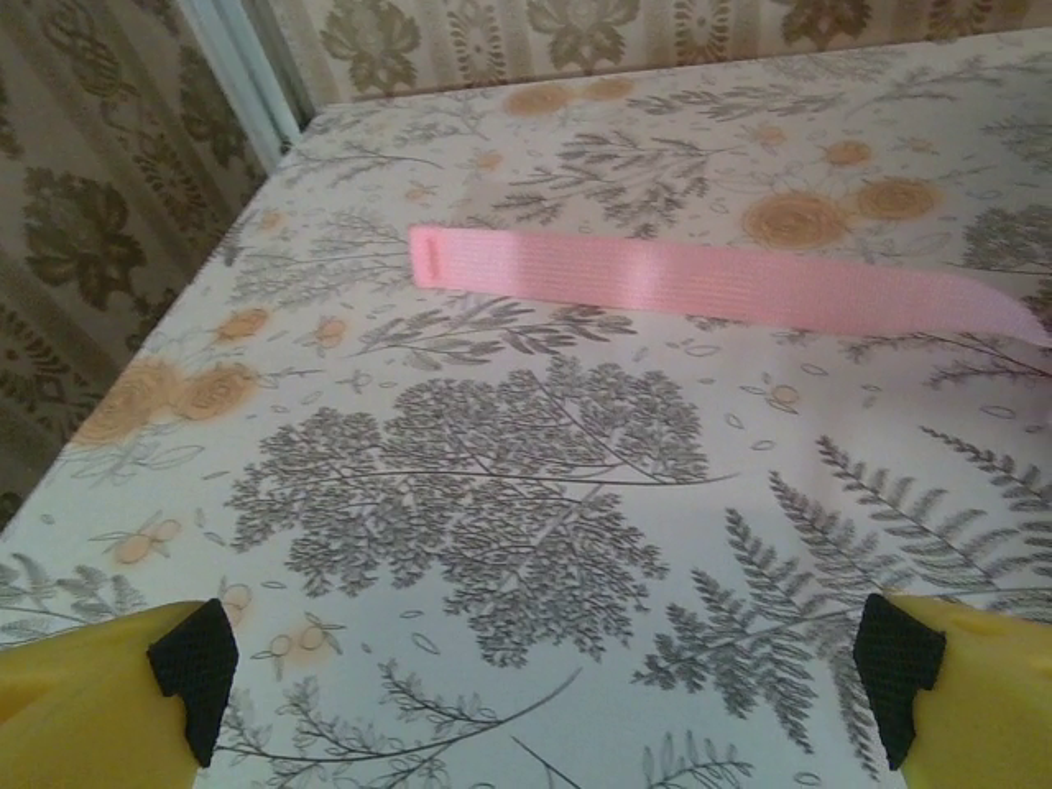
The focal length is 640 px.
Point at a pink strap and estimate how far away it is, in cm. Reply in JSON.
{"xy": [816, 295], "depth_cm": 21.1}
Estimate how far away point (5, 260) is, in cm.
28.2
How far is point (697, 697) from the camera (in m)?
0.150
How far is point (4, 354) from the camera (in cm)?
28.2
